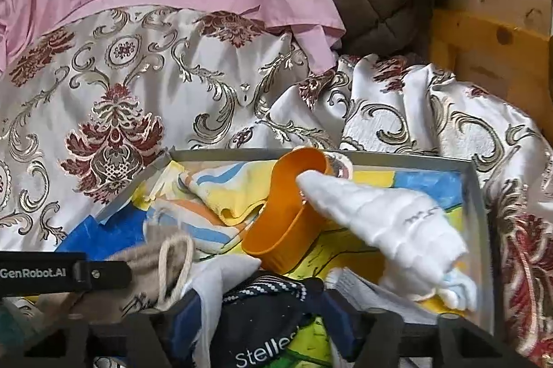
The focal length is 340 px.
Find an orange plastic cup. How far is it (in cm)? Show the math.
Position in the image: (286, 216)
Edge pixels: (267, 269), (320, 150)
Span in pixels = √((320 − 267)² + (269 − 150)²) = 130 px
Physical span ≈ 9.9 cm
Distance = focal length × physical span ÷ span in pixels = 340 × 9.9 ÷ 130 = 25.9 cm
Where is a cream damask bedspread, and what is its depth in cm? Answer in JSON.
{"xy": [84, 116], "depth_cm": 43.6}
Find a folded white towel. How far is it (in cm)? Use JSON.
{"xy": [392, 226], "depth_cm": 16.5}
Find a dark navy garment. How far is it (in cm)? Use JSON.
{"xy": [259, 331], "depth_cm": 20.2}
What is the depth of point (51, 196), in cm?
40.7
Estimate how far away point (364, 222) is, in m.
0.175
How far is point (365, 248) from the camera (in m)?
0.261
